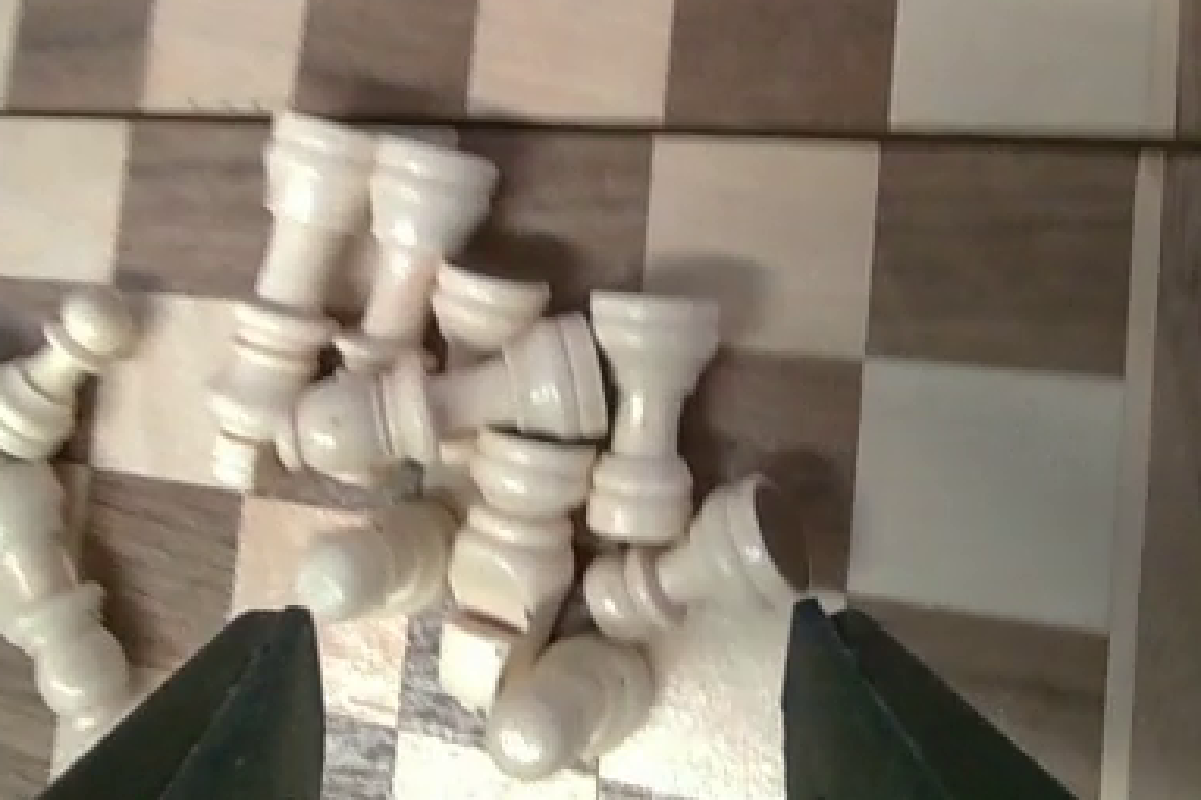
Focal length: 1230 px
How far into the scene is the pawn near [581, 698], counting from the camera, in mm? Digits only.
152
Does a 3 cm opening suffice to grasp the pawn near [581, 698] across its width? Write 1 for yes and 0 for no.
1
